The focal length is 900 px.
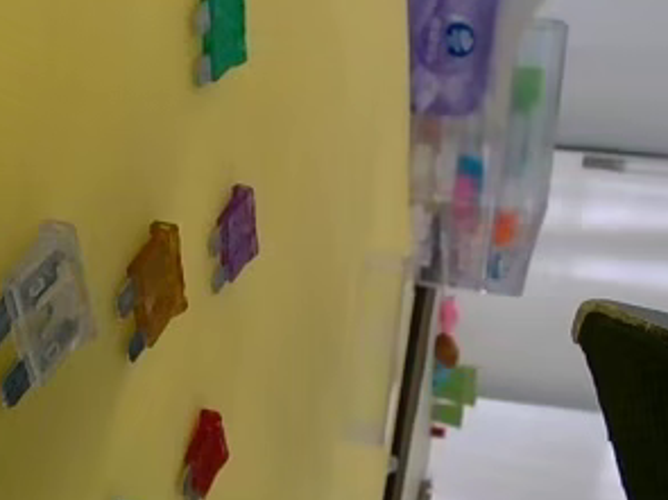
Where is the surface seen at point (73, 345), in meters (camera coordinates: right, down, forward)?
(-0.035, 0.013, 0.115)

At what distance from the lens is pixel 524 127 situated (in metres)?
0.755

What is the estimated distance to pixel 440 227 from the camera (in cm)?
81.5

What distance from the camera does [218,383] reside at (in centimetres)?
19.6

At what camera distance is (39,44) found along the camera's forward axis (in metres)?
0.098

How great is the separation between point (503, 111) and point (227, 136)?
59.8 centimetres

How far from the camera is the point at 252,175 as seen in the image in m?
0.203

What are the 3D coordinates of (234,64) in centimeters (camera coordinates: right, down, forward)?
(-1.9, -3.5, 16.8)

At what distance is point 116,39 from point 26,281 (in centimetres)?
3.8

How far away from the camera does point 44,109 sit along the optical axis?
10.1cm

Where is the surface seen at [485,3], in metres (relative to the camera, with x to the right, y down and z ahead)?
(0.094, -0.159, 0.592)

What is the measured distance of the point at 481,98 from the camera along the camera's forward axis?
0.641 m

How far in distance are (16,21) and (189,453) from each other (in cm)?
11.0

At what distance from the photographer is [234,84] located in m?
0.179

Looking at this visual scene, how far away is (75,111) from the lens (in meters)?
0.109
